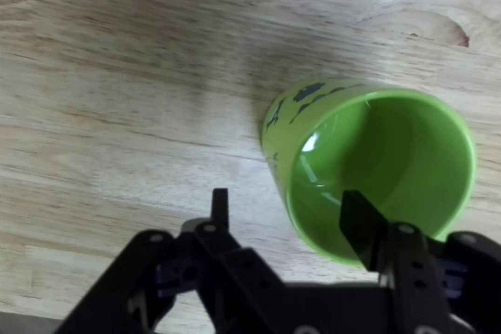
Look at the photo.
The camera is 9.2 in above the table.
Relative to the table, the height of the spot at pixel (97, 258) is 0.0 in.
